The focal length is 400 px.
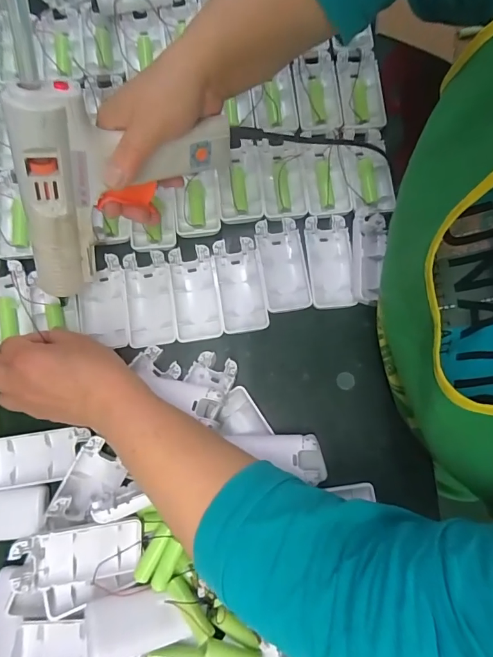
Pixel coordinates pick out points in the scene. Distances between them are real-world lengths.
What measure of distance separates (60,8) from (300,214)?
14.72 inches

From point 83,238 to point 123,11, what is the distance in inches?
11.81

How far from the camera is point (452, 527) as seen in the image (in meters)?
0.221

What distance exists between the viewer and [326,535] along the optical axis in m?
0.241

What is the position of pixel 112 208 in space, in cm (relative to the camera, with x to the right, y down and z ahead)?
(-11.5, -10.3, 34.4)

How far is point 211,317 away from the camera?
1.329 ft

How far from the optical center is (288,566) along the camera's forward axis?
231 mm

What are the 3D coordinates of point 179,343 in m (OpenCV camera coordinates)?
(-0.065, 0.015, 0.391)

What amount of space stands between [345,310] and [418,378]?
0.140 meters

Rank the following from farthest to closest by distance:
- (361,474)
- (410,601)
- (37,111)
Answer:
(361,474) → (37,111) → (410,601)

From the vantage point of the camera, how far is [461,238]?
0.260 m

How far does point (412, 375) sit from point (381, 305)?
0.067 metres

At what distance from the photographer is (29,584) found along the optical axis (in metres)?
0.309

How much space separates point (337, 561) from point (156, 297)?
11.35 inches

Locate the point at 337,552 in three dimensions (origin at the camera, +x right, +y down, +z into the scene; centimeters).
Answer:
(5.3, 13.0, 23.4)

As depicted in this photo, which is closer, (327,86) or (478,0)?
(478,0)

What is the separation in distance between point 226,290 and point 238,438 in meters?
0.143

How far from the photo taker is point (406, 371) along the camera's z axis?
0.283 metres

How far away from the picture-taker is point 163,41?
0.464 meters

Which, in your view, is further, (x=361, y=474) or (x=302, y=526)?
(x=361, y=474)

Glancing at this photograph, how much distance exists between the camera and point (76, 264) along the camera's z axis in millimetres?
352

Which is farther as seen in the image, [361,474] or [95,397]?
[361,474]

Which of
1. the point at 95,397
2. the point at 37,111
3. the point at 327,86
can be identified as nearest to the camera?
the point at 37,111
